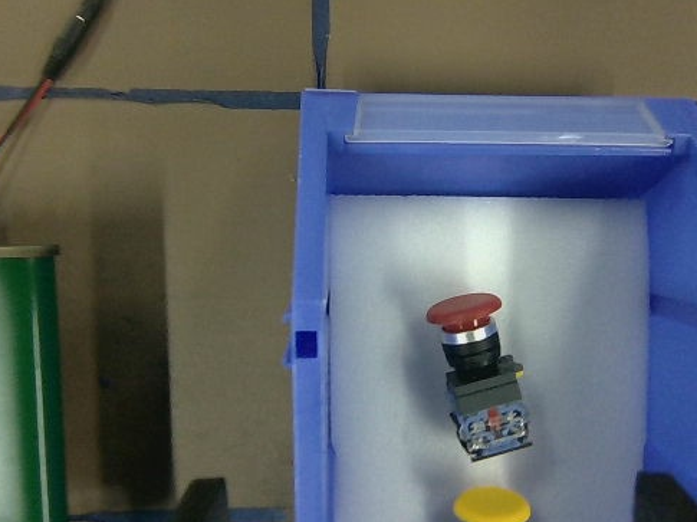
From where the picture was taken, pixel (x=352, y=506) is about 36.8cm away.
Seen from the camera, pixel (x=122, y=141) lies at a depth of 37.7cm.
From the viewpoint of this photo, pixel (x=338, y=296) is 36.2cm away.
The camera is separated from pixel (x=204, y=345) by 38.6cm.
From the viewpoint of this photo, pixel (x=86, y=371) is 38.5cm away.
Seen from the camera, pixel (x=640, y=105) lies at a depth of 34.0cm.
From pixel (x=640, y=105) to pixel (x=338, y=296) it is 18.7cm.
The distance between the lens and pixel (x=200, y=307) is 38.4cm.
